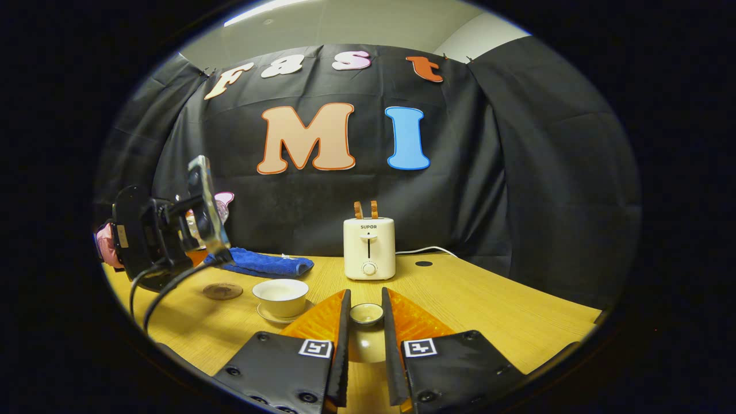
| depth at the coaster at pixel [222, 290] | 10.3in. |
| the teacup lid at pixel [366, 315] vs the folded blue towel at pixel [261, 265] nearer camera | The teacup lid. |
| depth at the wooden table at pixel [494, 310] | 8.1in. |
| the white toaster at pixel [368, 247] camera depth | 16.6in. |
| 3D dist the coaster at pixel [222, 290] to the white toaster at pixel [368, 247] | 14.1in. |
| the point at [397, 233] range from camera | 26.4in. |
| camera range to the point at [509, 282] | 11.8in. |
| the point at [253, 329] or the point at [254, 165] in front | The point at [253, 329]. |
